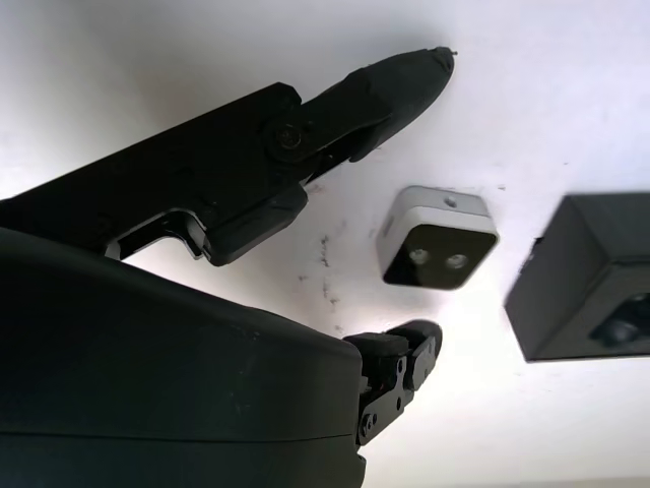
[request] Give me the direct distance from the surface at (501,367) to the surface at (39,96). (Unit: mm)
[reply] about 326 millimetres
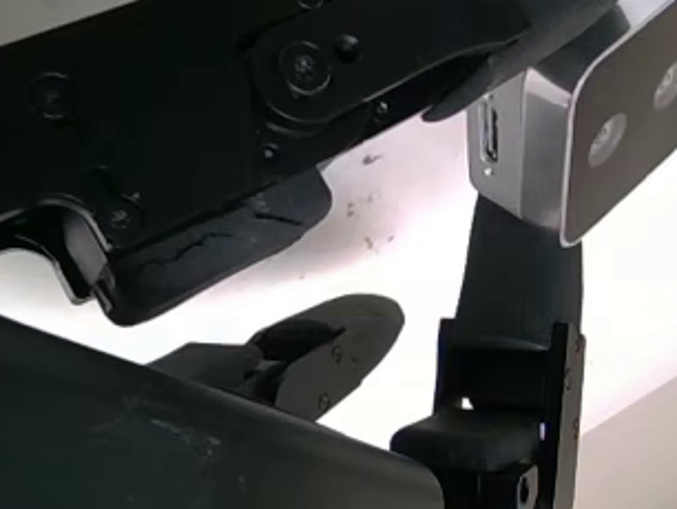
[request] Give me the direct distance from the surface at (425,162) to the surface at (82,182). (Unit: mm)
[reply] about 171 millimetres
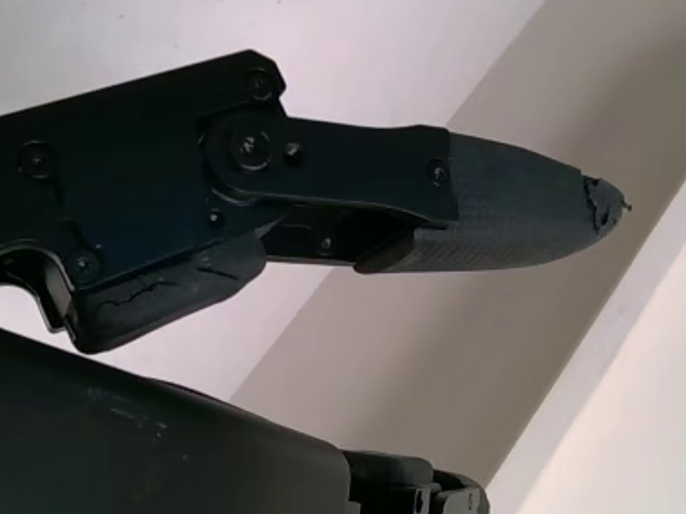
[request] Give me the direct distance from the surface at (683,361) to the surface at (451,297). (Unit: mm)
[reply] about 339 millimetres
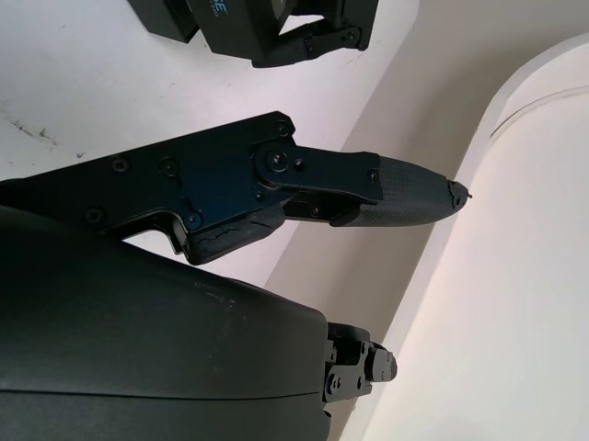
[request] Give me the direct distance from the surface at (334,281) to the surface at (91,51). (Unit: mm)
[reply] about 879 millimetres
